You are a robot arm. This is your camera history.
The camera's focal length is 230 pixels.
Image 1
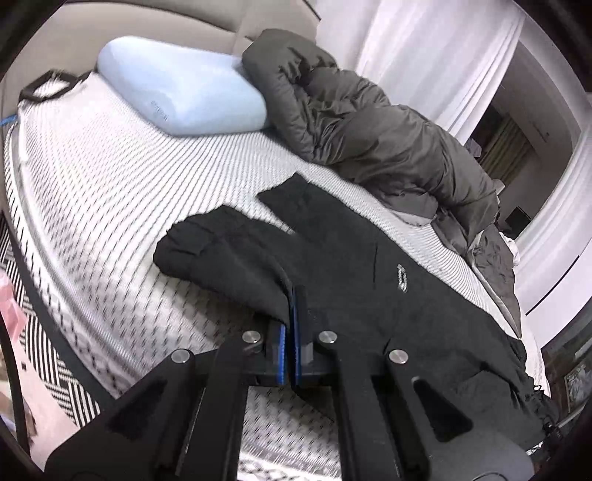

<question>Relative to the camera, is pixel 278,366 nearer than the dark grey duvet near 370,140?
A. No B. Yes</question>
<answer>B.</answer>
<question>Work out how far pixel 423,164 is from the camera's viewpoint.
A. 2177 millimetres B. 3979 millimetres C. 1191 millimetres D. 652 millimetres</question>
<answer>D.</answer>
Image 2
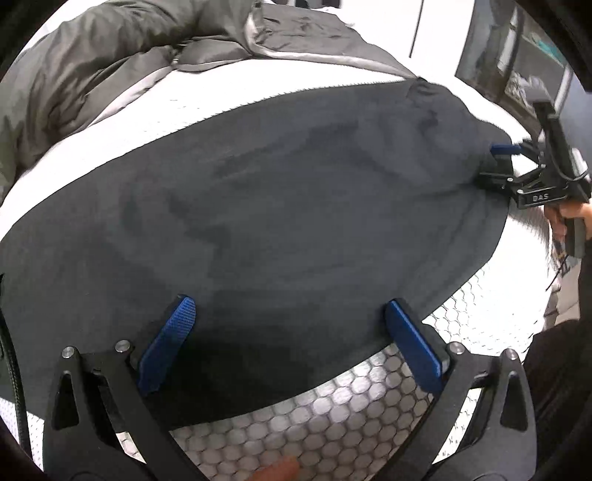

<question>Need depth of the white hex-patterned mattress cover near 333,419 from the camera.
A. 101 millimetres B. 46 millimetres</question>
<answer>A.</answer>
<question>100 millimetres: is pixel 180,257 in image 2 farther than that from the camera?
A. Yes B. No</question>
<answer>A.</answer>
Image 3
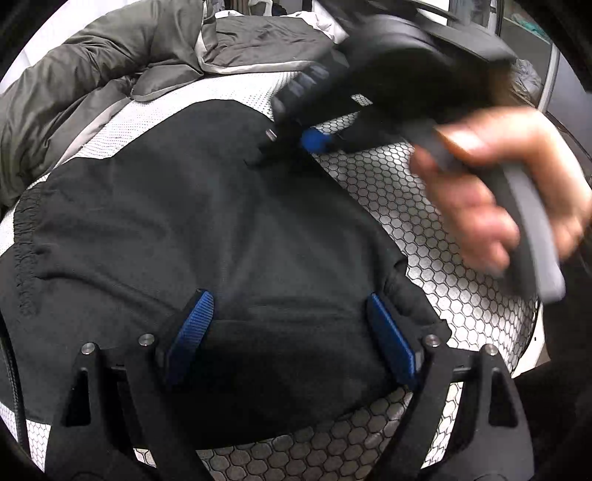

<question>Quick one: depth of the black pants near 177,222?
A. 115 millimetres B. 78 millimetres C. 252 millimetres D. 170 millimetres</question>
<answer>D.</answer>
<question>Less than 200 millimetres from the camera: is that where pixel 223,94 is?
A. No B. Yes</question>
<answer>A.</answer>
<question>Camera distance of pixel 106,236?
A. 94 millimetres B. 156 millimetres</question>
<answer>B.</answer>
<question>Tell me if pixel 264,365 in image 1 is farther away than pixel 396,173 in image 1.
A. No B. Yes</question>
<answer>A.</answer>
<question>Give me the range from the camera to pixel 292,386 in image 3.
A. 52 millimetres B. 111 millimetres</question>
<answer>B.</answer>
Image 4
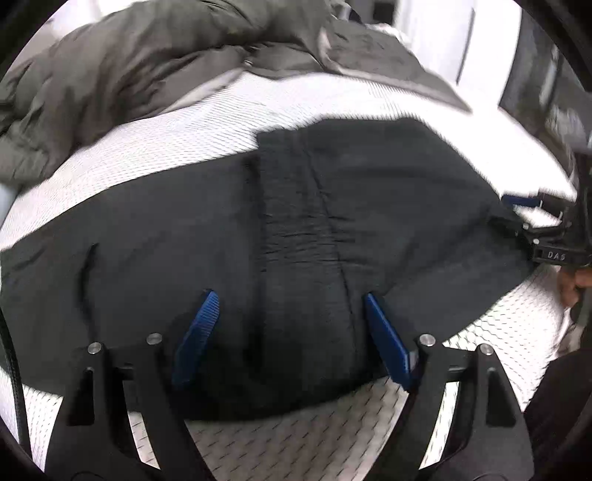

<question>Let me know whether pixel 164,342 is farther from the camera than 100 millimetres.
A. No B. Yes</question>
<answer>A.</answer>
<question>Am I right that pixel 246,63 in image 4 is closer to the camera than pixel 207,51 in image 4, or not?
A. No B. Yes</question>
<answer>A.</answer>
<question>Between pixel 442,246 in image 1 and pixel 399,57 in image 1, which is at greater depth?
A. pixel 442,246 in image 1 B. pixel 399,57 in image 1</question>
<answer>B.</answer>
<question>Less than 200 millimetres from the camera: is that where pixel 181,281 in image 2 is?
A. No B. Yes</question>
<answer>B.</answer>
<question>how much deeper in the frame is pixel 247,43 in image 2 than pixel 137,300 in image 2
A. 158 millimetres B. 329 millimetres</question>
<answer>B.</answer>
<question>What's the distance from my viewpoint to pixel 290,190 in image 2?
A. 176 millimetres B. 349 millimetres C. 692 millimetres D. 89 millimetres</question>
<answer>A.</answer>
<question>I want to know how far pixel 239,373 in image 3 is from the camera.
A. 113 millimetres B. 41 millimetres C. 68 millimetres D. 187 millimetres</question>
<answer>A.</answer>
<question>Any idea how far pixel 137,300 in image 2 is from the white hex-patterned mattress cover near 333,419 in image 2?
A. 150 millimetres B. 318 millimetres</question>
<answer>A.</answer>
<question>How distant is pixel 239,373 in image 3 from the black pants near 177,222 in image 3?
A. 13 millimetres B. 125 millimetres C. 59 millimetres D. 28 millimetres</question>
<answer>B.</answer>
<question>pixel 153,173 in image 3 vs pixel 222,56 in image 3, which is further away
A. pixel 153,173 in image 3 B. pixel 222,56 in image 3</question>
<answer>B.</answer>
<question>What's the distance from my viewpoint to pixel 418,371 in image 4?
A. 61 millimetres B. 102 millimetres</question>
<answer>A.</answer>
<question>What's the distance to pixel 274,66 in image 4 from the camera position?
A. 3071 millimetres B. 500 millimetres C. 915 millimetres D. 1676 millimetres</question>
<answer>B.</answer>
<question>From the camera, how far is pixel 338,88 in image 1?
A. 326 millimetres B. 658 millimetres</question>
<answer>B.</answer>
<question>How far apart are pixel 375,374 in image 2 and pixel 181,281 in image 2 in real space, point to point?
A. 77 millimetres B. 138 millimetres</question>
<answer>B.</answer>
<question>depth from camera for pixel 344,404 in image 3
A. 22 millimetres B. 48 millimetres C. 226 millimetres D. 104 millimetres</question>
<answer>D.</answer>
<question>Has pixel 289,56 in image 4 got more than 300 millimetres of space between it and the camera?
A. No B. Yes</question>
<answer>B.</answer>
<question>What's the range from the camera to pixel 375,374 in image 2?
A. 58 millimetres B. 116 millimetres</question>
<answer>B.</answer>
